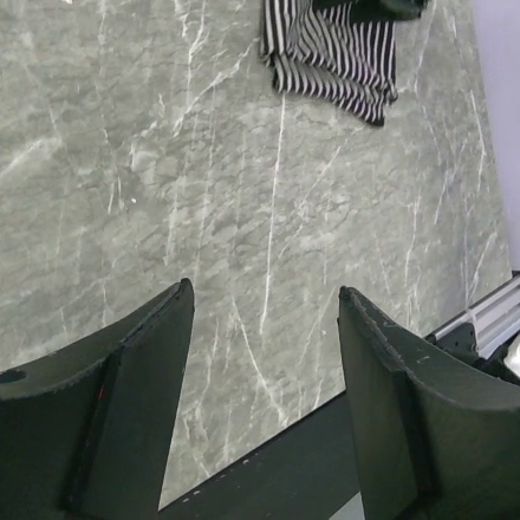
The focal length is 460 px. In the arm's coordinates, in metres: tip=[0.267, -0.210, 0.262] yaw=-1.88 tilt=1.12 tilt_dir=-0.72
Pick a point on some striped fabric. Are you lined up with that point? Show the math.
Striped fabric: at (323, 56)
Going straight down, the gripper lands at: (67, 284)
Offset right in the image ≈ 0.239 m
Offset up in the image ≈ 0.244 m
Image right, in the arm's axes = (cos(yaw), sin(yaw)) = (cos(-1.88), sin(-1.88)) = (-0.304, -0.953)
Image up, in the arm's axes = (-sin(yaw), cos(yaw)) = (0.953, -0.304)
Move = offset right * image right + offset up * image up = 0.239 * (-0.304, -0.953) + 0.244 * (0.953, -0.304) = (0.160, -0.302) m
Target = tip + move = (0.267, -0.210) + (0.160, -0.302) = (0.427, -0.512) m
Distance to move = sqrt(0.160^2 + (-0.302)^2) = 0.342 m
Lined up (within 0.02 m)? 0.342 >= 0.02, so no
